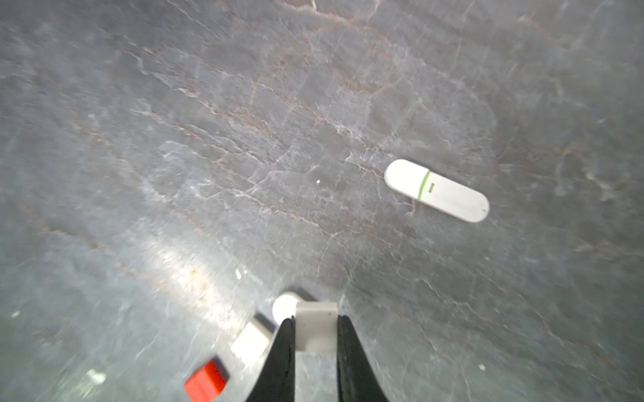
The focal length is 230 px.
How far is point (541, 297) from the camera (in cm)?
13.0
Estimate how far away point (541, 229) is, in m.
0.132
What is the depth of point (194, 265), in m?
0.139
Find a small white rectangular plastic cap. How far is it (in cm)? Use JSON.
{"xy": [316, 316], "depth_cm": 9.4}
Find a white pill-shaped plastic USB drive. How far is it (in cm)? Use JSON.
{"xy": [410, 179], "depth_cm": 12.9}
